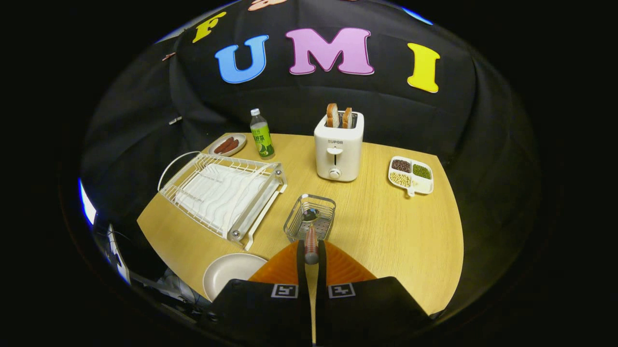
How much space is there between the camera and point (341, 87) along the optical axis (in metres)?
0.539

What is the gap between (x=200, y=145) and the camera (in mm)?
899

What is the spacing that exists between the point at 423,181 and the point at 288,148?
48.9cm

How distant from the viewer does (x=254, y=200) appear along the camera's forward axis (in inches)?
12.82

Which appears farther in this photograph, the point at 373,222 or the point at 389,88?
the point at 389,88

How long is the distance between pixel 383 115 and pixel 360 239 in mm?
589

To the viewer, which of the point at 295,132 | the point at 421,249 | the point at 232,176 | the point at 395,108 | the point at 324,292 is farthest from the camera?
the point at 295,132

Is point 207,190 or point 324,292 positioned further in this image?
point 207,190

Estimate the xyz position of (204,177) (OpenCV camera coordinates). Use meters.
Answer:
(-0.408, -0.012, 0.494)

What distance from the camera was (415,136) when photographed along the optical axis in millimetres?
626

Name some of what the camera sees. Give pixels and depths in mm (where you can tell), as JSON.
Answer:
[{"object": "thin bright strip", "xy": [87, 205]}, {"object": "black cloth wall", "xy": [483, 125]}, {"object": "light wooden table", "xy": [396, 226], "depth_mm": 313}]

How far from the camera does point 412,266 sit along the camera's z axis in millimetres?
231

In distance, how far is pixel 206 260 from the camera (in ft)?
0.898

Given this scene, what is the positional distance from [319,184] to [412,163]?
0.312 m

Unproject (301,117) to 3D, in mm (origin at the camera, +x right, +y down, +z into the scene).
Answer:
(-52, -335, 686)

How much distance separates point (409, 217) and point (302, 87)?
66.7 centimetres

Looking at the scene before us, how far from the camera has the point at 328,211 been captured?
0.317 meters

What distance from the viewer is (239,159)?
17.25 inches
